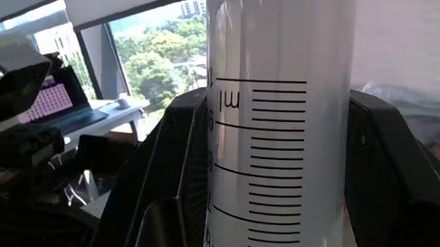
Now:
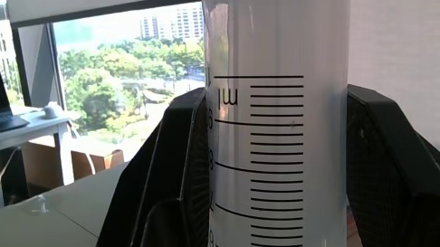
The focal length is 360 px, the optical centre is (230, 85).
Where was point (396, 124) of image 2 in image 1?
on the gripper
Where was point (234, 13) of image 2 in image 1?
moved
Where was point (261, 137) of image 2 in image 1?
moved
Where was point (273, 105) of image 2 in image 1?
moved
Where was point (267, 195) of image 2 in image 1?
moved
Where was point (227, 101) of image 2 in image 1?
moved
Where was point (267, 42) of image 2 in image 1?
moved
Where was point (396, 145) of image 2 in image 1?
on the gripper
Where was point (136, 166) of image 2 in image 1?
on the gripper
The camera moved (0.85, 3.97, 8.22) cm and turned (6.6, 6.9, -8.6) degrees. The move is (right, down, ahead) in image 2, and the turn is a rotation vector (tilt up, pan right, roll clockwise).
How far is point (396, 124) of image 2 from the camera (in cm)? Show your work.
Same point in image 1: it moves with the camera, so can't triangulate
Estimated depth ≈ 7.3 cm
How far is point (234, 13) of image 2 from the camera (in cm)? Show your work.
Same point in image 1: it moved, so can't triangulate
Estimated depth ≈ 8.5 cm
